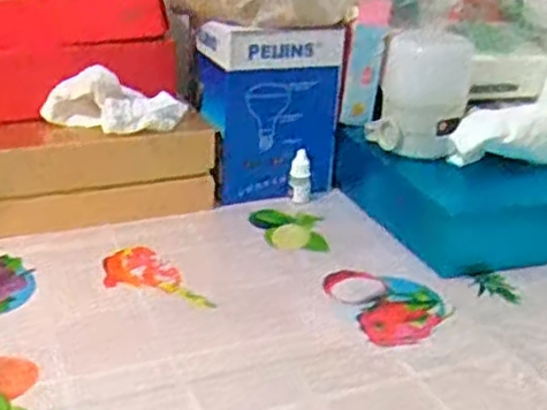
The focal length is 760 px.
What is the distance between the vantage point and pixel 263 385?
1.632 ft

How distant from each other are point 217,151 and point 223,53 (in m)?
0.093

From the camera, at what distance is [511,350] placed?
1.809 ft

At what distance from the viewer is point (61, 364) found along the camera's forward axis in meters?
0.506

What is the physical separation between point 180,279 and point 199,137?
6.23 inches

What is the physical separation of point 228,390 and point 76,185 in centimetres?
29.3

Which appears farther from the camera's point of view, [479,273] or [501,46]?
[501,46]

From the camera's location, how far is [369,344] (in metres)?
0.549

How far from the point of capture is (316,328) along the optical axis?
568 mm

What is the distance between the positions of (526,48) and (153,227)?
16.81 inches

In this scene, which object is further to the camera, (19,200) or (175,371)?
(19,200)

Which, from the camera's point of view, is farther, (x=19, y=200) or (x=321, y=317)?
(x=19, y=200)

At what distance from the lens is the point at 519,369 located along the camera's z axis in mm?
531

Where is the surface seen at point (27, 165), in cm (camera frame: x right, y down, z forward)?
(-22.3, -3.6, 68.4)

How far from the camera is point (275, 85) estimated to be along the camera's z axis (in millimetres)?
738

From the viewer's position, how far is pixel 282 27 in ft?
2.368

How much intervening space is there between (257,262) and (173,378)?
0.575 ft

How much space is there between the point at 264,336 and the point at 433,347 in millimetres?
121

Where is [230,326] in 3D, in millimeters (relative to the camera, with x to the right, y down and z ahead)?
(-31, 89, 562)

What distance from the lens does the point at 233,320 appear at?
567mm

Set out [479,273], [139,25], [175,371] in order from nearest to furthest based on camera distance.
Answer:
1. [175,371]
2. [479,273]
3. [139,25]

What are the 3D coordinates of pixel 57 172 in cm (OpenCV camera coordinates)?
(-19.8, -3.0, 69.2)

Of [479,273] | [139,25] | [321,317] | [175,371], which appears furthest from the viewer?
[139,25]
